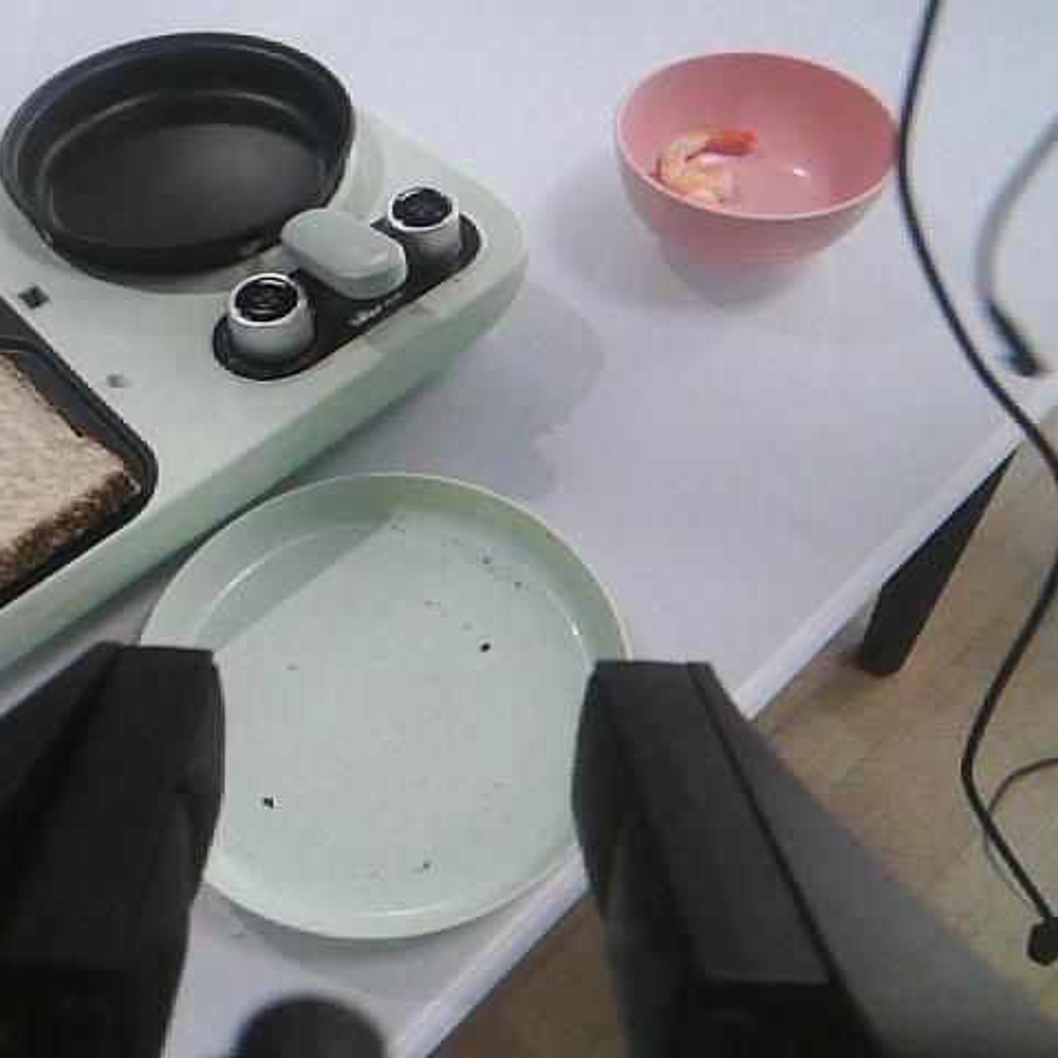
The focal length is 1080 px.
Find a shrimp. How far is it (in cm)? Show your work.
Location: (697, 159)
Edges: (669, 144), (732, 170)
Span in pixels = sqrt((732 - 669)^2 + (170 - 144)^2) = 68 px
Real span ≈ 3.6 cm
Depth = focal length * real span / span in pixels = 1080 * 3.6 / 68 = 57.2 cm
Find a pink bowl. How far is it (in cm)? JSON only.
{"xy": [818, 166], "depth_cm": 56.3}
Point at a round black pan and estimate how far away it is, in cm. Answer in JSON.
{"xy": [168, 155], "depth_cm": 54.0}
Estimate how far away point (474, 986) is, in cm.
35.5
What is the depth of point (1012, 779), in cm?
115.2
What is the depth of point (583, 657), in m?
0.415
